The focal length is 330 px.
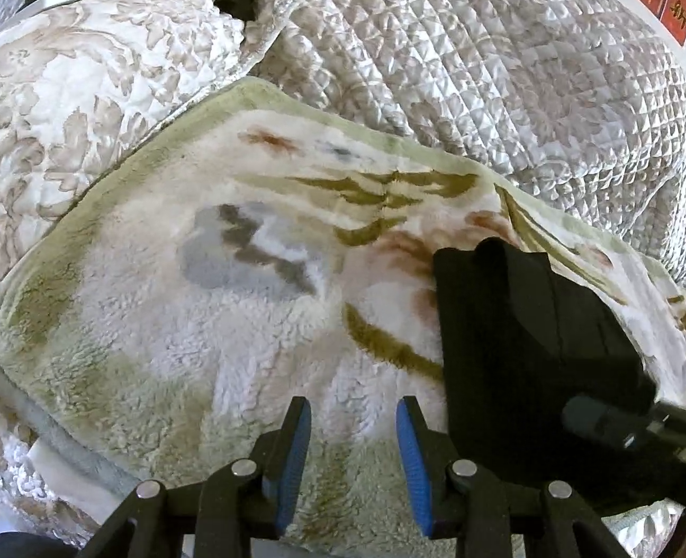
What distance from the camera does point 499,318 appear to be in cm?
19.4

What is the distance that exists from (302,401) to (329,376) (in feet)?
0.141

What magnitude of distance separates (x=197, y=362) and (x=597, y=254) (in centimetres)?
54.2

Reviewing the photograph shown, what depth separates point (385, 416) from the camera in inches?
5.73

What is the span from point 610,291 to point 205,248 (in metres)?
0.472

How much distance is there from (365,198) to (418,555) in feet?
0.881

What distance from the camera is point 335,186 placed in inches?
11.15

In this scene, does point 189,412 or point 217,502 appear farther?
point 189,412

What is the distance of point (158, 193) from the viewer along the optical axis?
0.660 feet

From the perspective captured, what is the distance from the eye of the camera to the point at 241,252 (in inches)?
7.48

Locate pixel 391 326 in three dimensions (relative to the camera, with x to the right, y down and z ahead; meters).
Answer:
(0.029, 0.028, 0.193)

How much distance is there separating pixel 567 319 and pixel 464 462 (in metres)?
0.190

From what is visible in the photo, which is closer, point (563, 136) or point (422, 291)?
point (422, 291)

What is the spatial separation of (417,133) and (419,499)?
502 millimetres

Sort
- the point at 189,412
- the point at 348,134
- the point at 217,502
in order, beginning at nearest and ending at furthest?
the point at 217,502 → the point at 189,412 → the point at 348,134

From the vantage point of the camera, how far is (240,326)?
0.155 metres

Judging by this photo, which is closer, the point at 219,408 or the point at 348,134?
the point at 219,408

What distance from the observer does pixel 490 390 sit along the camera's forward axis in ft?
0.522

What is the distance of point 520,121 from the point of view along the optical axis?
0.438m

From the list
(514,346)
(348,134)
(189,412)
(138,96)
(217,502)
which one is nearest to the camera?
(217,502)

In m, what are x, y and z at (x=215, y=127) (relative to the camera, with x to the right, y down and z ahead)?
(-0.124, -0.152, 0.280)

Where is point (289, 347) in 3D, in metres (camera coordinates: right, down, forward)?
(-0.026, 0.033, 0.155)

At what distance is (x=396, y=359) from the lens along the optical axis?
0.174 meters
